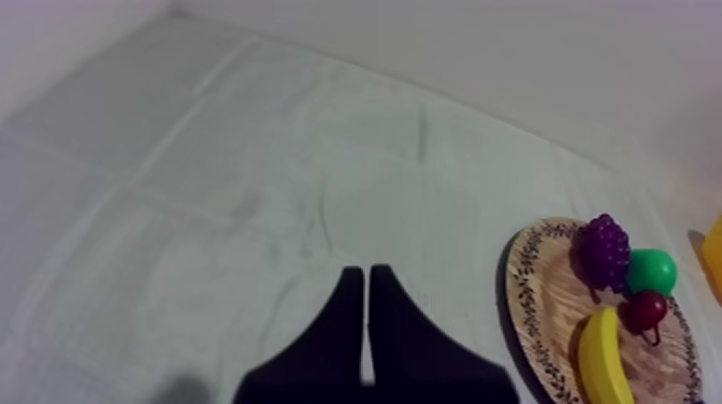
Looking at this photo, is the surface at 706,278 or the banana farther from where the picture was taken? -> surface at 706,278
How far off is the surface at 702,243 from whoever took this picture, in millimeters? -> 627
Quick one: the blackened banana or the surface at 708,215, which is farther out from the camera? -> No blackened banana in view.
